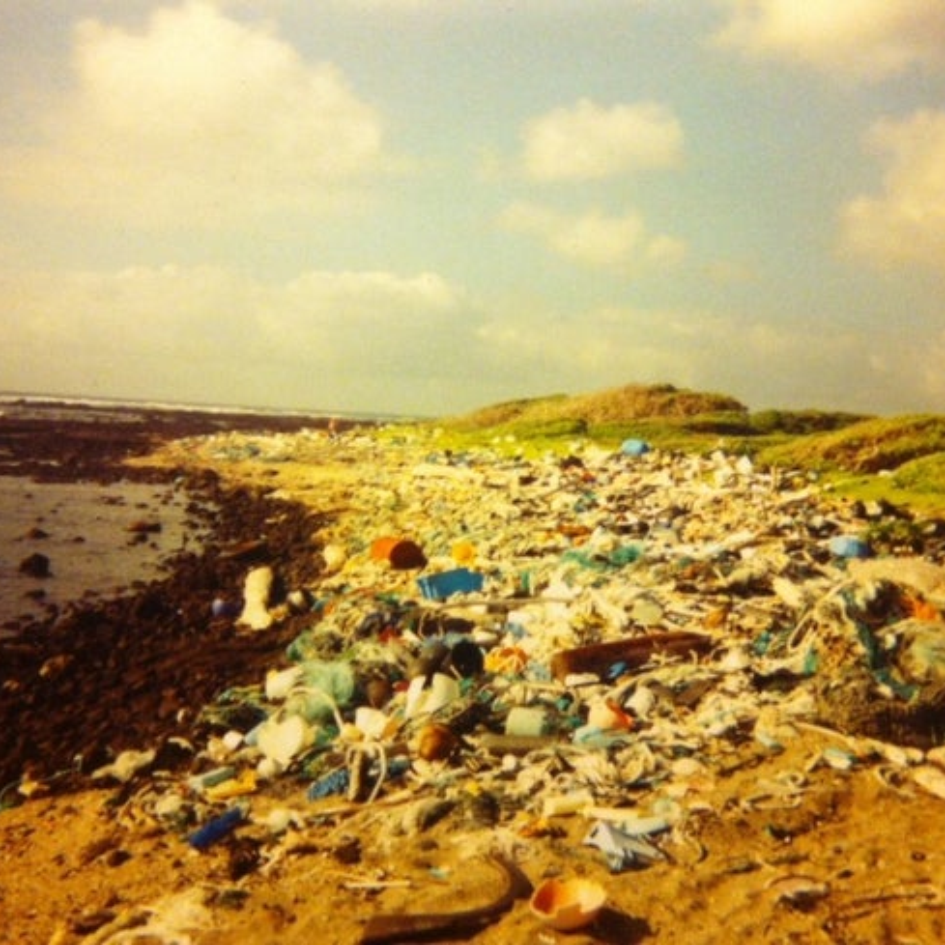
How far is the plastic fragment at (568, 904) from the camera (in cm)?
356.4
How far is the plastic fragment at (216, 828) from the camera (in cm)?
484.4
